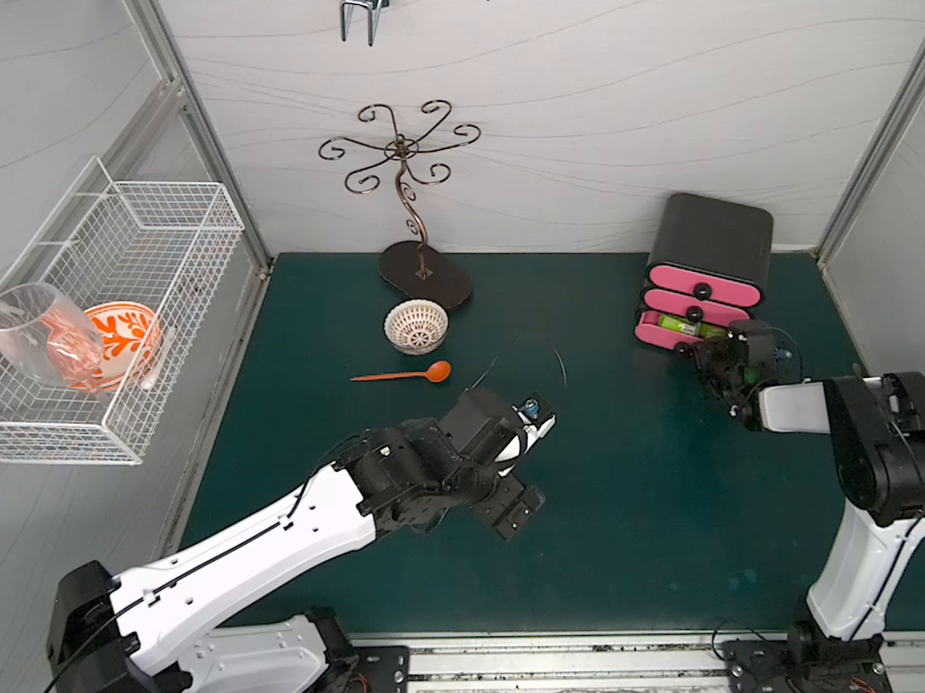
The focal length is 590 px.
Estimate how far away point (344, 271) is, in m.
1.213
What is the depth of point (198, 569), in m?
0.431
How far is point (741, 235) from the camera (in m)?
1.067
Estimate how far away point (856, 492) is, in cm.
55.0
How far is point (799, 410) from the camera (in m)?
0.681
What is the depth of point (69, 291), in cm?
70.3
